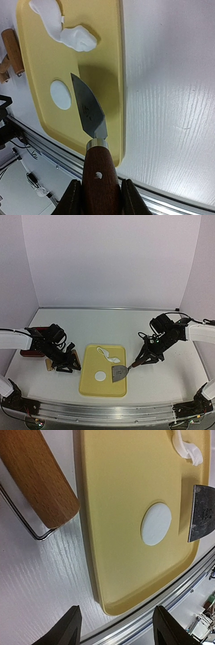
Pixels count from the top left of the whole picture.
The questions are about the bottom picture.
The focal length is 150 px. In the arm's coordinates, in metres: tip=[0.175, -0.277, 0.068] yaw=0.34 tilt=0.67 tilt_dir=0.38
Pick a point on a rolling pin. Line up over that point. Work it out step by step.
Rolling pin: pixel (29, 474)
Where the gripper would land: (76, 566)
Error right in the picture ≈ -0.030 m
Error up in the picture ≈ 0.088 m
Picture right, in the arm's axes = (cos(yaw), sin(yaw)) = (cos(0.34), sin(0.34)) = (0.943, 0.333)
Picture up, in the arm's axes = (-sin(yaw), cos(yaw)) = (-0.333, 0.943)
Move = error right × picture right + error up × picture up = -0.030 × (0.943, 0.333) + 0.088 × (-0.333, 0.943) = (-0.058, 0.073) m
New position = tip + move = (0.175, -0.277) + (-0.058, 0.073) = (0.117, -0.204) m
Distance to move = √((-0.058)² + 0.073²) = 0.093 m
Lined up before moving (within 0.02 m)? 0.093 ≥ 0.02, so no
